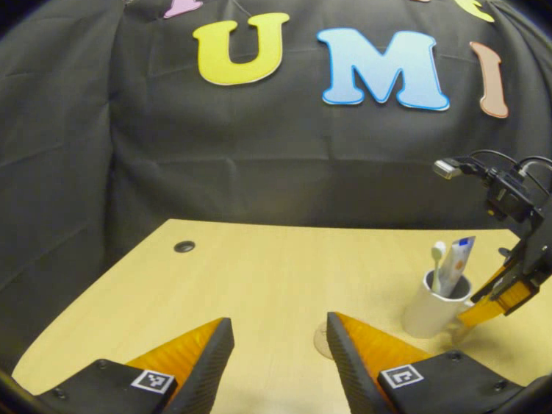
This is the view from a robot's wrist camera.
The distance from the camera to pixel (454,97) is 20.7 inches.
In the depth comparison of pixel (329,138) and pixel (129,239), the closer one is pixel (329,138).
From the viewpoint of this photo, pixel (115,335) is 11.4 inches away.
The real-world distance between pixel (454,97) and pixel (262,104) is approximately 25.5 inches.
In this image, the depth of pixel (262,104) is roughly 26.8 inches.
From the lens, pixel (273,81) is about 25.6 inches away.
